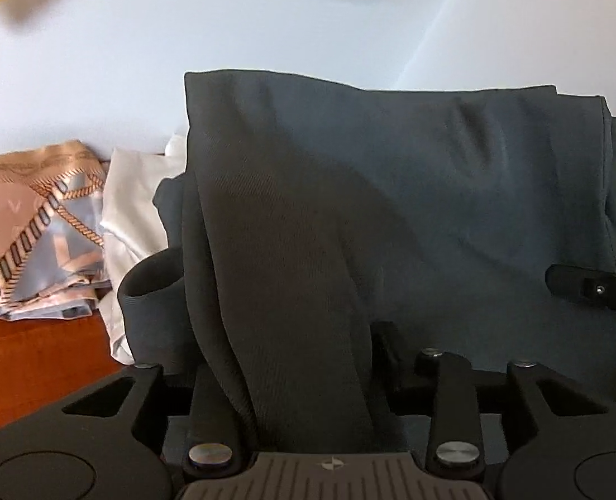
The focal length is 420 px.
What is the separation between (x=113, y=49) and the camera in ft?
0.964

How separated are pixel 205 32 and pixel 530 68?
346mm

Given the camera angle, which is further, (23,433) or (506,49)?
(506,49)

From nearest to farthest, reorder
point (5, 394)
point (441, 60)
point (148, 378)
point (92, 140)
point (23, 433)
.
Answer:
point (23, 433), point (148, 378), point (5, 394), point (92, 140), point (441, 60)

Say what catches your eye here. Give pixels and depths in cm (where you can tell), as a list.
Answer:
- folded patterned scarf (43, 235): 28.5 cm
- white cloth (132, 214): 28.4 cm
- dark grey-green garment (439, 179)

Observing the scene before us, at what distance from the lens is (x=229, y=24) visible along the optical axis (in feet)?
1.092

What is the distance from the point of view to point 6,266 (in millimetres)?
257

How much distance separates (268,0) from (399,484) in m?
0.384

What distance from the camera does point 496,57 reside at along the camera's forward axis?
42.2cm

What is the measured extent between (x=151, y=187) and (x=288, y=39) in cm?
20.1

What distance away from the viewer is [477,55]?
1.454 ft

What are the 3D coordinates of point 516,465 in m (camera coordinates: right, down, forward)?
(0.033, 0.035, 0.054)

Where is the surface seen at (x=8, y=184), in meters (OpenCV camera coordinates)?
(-0.248, -0.051, 0.276)

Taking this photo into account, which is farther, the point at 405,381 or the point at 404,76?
the point at 404,76

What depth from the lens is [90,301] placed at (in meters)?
0.296

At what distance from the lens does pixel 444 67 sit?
487mm

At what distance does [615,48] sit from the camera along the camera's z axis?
0.289m

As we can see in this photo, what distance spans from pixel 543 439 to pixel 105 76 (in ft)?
1.244
